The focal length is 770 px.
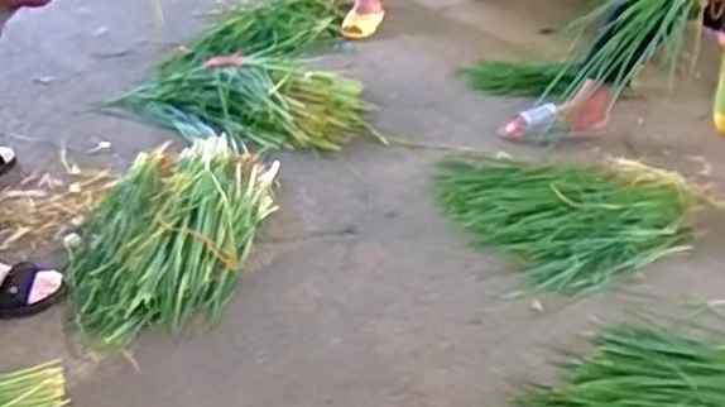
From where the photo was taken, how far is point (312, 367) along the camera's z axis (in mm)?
1163

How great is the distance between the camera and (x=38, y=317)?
1.239 metres

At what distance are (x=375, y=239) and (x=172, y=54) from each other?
3.206ft

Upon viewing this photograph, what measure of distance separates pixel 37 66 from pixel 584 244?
175.7cm

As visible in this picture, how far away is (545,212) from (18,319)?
95.4 centimetres

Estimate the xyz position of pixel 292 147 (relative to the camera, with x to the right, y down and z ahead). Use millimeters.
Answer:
(-159, -128, 1748)

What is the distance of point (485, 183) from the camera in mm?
1582

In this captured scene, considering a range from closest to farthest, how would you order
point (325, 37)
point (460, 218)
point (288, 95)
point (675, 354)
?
point (675, 354)
point (460, 218)
point (288, 95)
point (325, 37)

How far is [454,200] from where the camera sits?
154.1 cm

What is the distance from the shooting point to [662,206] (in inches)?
58.95

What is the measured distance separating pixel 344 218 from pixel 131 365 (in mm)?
513

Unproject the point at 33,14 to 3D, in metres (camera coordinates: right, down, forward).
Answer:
(-0.909, -0.522, 2.126)

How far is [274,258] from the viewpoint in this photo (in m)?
1.377

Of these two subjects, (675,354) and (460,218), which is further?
(460,218)

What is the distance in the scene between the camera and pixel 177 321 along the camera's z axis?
1227mm

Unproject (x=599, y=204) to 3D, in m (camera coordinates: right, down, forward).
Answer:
(0.461, 0.001, 1.498)

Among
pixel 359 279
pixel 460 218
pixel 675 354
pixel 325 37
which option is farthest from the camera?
pixel 325 37

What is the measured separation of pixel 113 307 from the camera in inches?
48.29

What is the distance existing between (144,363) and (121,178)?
1.616ft

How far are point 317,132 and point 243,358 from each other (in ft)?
2.309

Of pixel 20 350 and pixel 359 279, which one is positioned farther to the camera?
pixel 359 279

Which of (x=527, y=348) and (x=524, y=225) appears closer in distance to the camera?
(x=527, y=348)

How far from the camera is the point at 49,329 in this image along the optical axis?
1.200 meters
